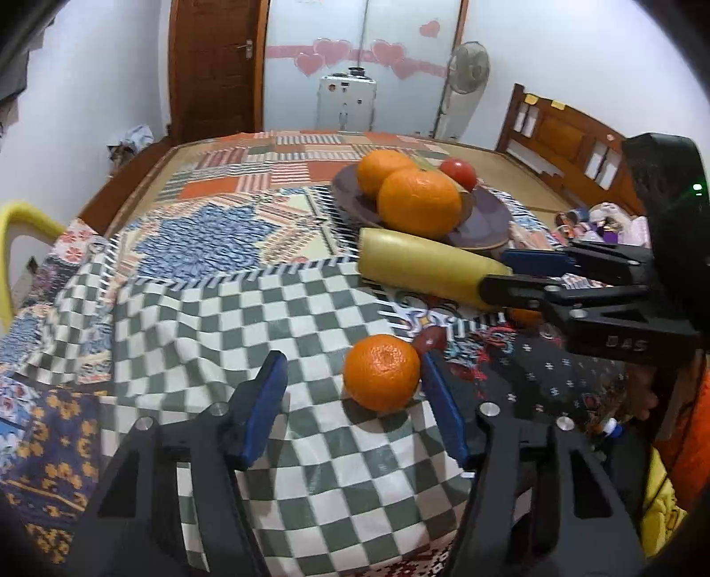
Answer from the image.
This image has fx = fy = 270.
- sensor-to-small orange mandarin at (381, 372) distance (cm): 10.4
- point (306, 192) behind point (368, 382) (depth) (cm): 18.9
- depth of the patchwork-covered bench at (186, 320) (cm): 14.7
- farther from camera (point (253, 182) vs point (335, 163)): point (335, 163)
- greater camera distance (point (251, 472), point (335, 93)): point (335, 93)
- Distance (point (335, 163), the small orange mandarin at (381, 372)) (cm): 86.3
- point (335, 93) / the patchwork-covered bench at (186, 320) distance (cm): 174.5
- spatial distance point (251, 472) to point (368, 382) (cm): 6.9
